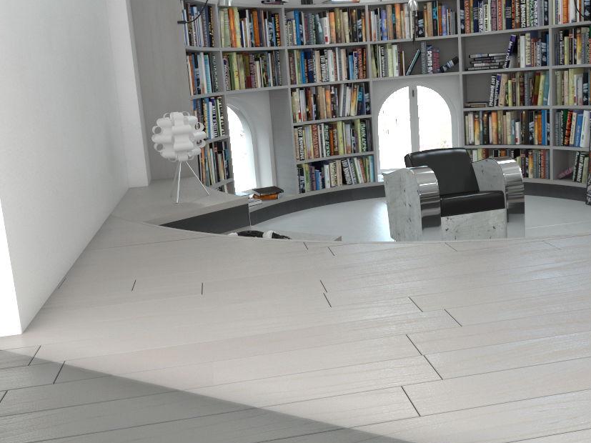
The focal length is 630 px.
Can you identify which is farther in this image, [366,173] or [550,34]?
[366,173]

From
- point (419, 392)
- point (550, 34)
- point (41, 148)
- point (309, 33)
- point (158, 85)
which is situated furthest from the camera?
point (309, 33)

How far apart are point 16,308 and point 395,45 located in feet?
17.7

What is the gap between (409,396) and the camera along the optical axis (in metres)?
1.38

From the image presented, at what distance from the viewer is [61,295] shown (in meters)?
2.26

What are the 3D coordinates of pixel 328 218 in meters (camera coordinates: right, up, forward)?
(0.32, 0.03, 6.09)

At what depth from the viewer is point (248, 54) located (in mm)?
5911

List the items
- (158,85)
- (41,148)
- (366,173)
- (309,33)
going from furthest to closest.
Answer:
(366,173) → (309,33) → (158,85) → (41,148)

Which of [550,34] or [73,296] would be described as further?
[550,34]

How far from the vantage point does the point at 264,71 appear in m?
6.05

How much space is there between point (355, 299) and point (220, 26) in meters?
4.15

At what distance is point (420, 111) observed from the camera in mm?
31919

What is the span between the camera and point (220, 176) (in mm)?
5623

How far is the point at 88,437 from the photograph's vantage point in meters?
1.34

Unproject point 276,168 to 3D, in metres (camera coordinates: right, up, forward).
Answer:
(-0.19, 0.55, 6.65)

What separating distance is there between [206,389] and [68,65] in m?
1.95

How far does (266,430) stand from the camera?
4.28 ft

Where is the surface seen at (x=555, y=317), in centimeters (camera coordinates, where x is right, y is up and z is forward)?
(70, -26, 171)

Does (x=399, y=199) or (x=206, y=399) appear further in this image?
(x=399, y=199)

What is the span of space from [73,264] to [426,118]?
30.9 metres

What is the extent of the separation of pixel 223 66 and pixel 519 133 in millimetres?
3037

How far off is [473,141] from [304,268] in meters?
4.72

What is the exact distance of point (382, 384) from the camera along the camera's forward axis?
1444mm
